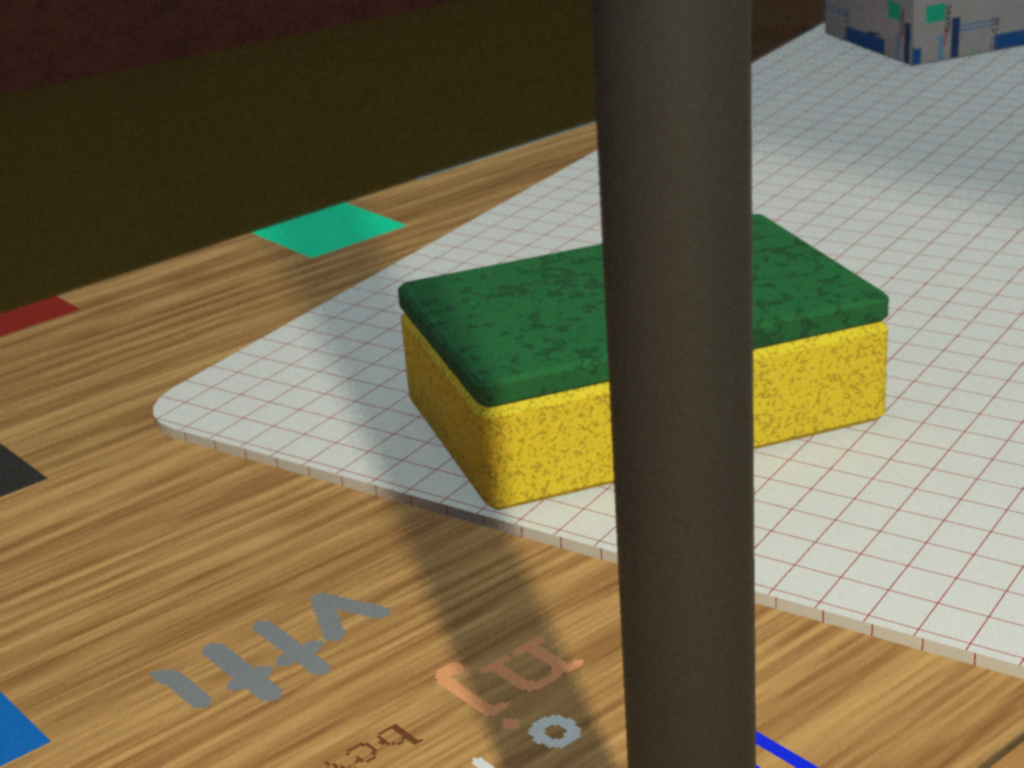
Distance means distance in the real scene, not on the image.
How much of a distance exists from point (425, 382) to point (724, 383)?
0.696 feet

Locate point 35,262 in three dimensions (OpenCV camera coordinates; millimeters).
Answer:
(-791, -202, 2736)

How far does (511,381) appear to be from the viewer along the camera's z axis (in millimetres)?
329

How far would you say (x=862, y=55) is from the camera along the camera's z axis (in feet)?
2.106

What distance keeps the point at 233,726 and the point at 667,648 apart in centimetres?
13.3

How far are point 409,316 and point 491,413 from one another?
0.049 metres

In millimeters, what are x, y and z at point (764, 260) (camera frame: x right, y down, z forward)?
(57, -28, 375)

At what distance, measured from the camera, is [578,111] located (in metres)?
3.310

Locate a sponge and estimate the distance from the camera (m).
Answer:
(546, 361), 0.334 m

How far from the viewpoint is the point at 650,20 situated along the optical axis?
0.145 metres

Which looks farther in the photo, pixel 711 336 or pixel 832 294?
pixel 832 294

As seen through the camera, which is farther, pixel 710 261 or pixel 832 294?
pixel 832 294

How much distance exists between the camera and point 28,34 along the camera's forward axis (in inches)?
147.23

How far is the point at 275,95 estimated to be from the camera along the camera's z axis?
358.1cm

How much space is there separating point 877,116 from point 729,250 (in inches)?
17.10

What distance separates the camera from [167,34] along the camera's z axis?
3.912 meters

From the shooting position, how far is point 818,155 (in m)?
0.536
